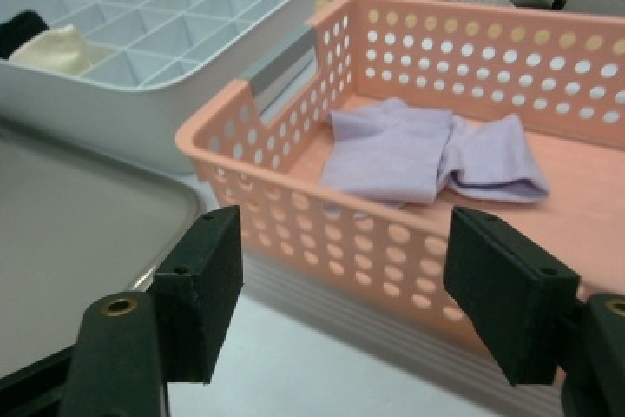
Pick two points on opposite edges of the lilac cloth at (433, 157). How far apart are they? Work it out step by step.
True span ≈ 14.0 cm
Edges: (333, 144), (540, 172)
Apparent span = √((540 - 333)² + (172 - 144)²) = 209 px
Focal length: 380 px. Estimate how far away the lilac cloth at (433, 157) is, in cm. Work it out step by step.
Depth = focal length · true span / apparent span = 380 · 14.0 / 209 = 25.5 cm
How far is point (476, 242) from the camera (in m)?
0.086
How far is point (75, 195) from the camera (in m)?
0.283
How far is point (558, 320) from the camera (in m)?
0.069
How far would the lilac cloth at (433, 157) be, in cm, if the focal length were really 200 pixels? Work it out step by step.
Depth = focal length · true span / apparent span = 200 · 14.0 / 209 = 13.4 cm
